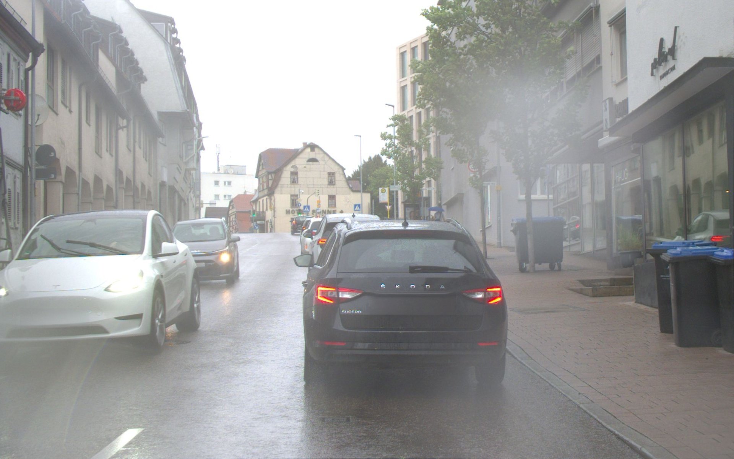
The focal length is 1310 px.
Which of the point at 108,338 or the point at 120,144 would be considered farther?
the point at 120,144

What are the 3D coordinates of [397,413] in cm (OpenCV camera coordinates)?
(26, 147, 1031)

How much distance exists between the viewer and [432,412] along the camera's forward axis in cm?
1041

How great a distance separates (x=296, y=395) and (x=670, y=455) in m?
3.65

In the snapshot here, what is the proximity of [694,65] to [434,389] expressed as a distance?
317 inches

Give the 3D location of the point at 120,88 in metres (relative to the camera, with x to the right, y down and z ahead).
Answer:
(-9.20, -5.08, 49.30)

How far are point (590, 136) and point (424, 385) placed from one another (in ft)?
73.2

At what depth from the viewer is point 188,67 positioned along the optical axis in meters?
74.2

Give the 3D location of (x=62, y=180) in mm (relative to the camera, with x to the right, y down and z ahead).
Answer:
(-9506, -1389, 41217)

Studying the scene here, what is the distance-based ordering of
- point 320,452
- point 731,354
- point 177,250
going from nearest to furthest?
point 320,452 < point 731,354 < point 177,250

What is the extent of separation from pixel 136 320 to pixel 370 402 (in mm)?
4311

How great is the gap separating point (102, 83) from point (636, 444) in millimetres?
41551

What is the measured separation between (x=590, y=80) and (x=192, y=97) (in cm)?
4530

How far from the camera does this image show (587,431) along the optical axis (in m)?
9.25

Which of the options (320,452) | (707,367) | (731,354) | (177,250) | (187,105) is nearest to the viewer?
(320,452)

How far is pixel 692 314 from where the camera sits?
13908 millimetres

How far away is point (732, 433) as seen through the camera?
8.85 metres

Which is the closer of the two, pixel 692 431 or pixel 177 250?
pixel 692 431

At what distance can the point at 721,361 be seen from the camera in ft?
43.2

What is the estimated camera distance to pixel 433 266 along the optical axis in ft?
34.5

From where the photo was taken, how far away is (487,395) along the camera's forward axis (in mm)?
10400

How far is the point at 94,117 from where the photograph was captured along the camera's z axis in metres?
45.6
